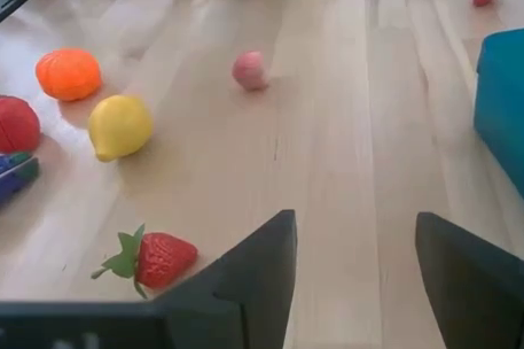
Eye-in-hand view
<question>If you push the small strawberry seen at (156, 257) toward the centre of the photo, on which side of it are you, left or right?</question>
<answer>left</answer>
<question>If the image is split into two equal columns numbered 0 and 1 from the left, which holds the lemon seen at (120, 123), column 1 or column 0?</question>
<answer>column 0</answer>
